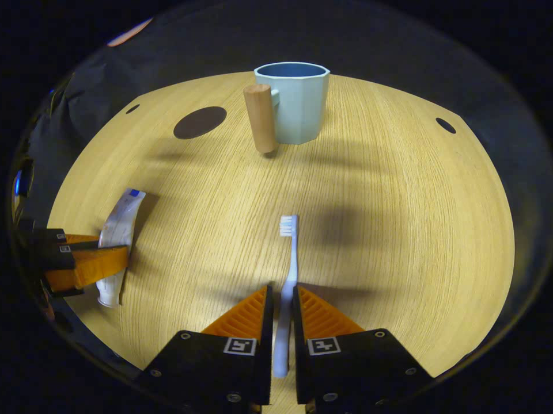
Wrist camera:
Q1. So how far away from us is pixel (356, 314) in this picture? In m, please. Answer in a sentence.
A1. The z-distance from the camera to pixel (356, 314) is 0.138 m.

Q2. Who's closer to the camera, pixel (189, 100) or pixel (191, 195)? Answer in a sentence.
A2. Comparing how far pixel (189, 100) and pixel (191, 195) are from the camera, the nearer is pixel (191, 195).

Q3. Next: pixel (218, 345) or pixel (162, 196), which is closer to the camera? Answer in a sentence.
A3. Between pixel (162, 196) and pixel (218, 345), the nearer to the camera turns out to be pixel (218, 345).

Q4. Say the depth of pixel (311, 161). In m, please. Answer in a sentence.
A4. Pixel (311, 161) has a depth from the camera of 0.212 m.

